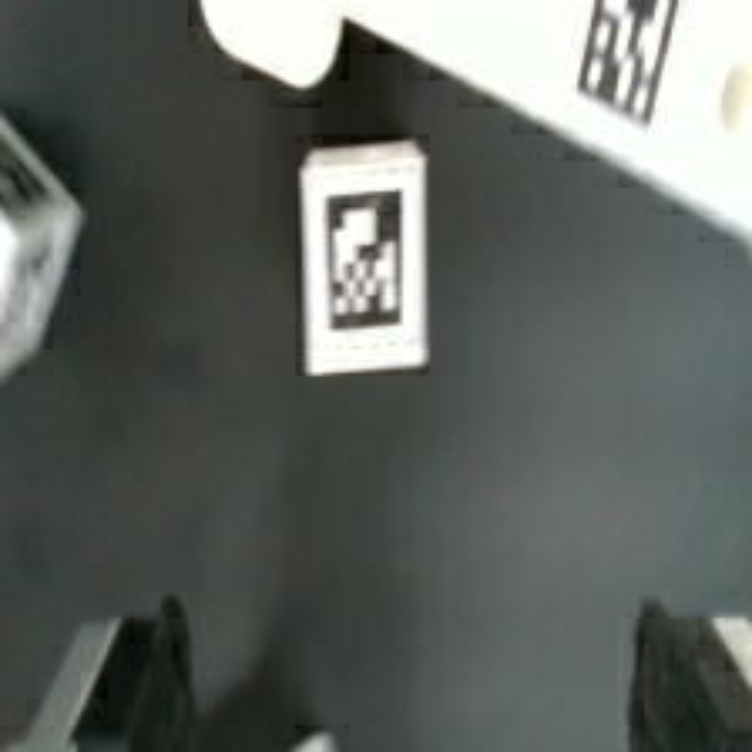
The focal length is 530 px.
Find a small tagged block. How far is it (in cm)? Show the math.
Pixel: (364, 206)
Edge pixels: (302, 259), (423, 257)
Apparent span = sqrt((423 - 302)^2 + (259 - 257)^2) = 121 px
Real span ≈ 3.1 cm
Distance from the camera = focal length * real span / apparent span = 530 * 3.1 / 121 = 13.6 cm
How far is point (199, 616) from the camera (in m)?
0.184
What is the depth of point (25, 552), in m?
0.177
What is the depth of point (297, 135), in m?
0.157
